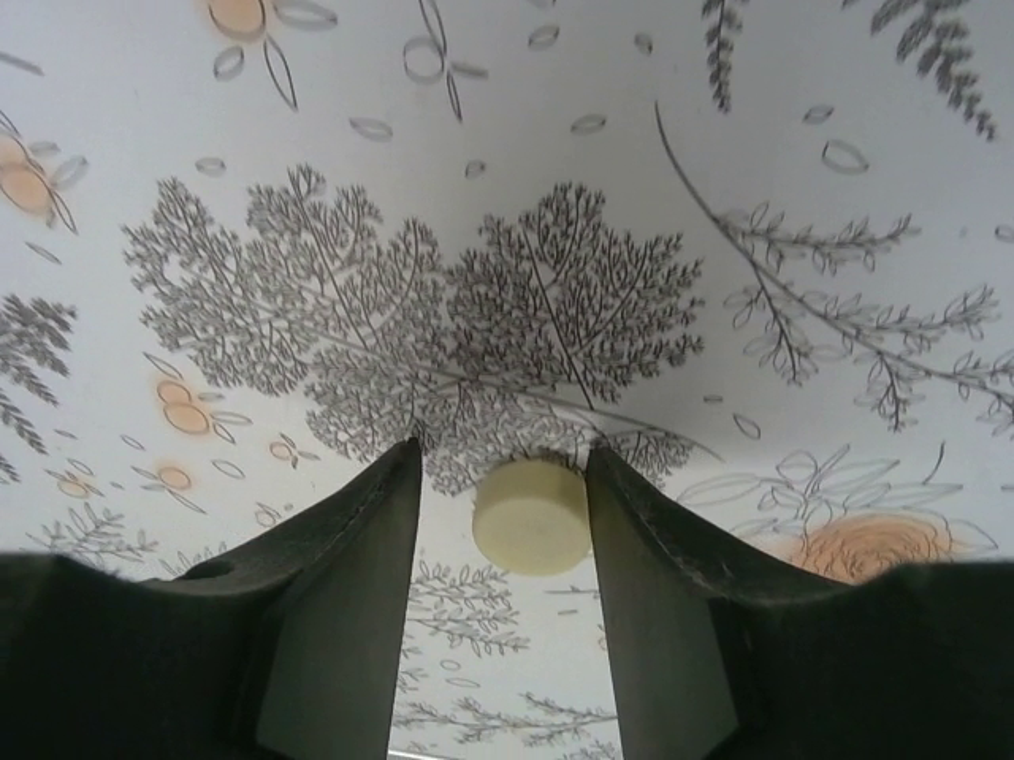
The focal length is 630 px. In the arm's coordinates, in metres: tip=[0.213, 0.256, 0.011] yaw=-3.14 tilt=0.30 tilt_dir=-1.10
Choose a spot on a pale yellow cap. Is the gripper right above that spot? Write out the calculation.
Pale yellow cap: pixel (533, 515)
Spot straight below the gripper: (504, 452)
Error right in the picture ≈ 0.009 m
Error up in the picture ≈ -0.011 m
Picture right, in the arm's axes = (cos(yaw), sin(yaw)) = (cos(-3.14), sin(-3.14)) = (-1.000, -0.002)
Picture up, in the arm's axes = (-sin(yaw), cos(yaw)) = (0.002, -1.000)
Move = error right × picture right + error up × picture up = 0.009 × (-1.000, -0.002) + (-0.011) × (0.002, -1.000) = (-0.009, 0.011) m
Target = tip + move = (0.213, 0.256) + (-0.009, 0.011) = (0.204, 0.267) m
Length of the move = √((-0.009)² + 0.011²) = 0.014 m
Lined up (within 0.02 m)? 0.014 < 0.02, so yes
